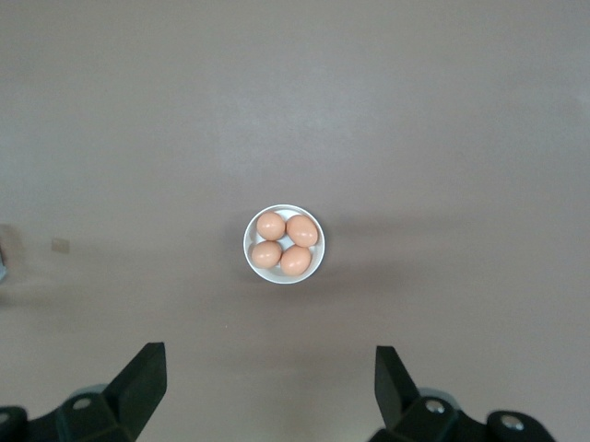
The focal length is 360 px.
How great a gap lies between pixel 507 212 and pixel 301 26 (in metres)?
0.422

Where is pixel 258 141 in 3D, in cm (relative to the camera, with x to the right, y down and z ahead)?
(-5.9, -12.4, 54.7)

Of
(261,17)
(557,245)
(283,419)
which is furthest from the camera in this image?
(283,419)

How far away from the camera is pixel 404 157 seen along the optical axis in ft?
1.784

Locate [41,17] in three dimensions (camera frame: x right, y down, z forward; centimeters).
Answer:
(-38.3, -30.7, 53.1)

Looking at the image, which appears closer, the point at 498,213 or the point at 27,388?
the point at 498,213

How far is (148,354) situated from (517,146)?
58.4 centimetres

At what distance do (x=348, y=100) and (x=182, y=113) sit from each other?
0.827ft

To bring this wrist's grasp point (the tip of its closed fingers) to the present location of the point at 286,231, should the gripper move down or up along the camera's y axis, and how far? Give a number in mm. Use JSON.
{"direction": "up", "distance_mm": 46}

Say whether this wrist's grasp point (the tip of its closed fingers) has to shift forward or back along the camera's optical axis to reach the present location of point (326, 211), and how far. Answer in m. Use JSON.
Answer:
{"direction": "forward", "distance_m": 0.396}

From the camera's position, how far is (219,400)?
0.615 metres

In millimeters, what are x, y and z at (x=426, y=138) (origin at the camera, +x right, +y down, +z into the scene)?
(195, -127, 539)

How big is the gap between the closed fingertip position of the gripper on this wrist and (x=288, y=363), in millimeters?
471

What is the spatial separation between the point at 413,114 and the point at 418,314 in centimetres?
31.7

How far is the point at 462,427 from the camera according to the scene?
0.100 metres

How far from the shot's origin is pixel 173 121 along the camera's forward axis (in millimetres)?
547

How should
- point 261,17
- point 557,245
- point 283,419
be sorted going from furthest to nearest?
1. point 283,419
2. point 557,245
3. point 261,17

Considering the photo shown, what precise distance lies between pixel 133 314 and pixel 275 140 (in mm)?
373

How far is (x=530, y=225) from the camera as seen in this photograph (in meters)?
0.553

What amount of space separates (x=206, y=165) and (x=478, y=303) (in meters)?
0.488

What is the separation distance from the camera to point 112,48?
0.534 m

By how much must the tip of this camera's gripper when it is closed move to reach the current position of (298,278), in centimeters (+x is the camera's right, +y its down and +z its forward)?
(1.2, 2.4, 37.0)

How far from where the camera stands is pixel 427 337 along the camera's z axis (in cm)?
58.5

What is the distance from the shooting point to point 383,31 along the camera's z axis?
51.8 centimetres

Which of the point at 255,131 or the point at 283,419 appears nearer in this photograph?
the point at 255,131

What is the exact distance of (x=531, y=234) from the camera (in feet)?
1.820
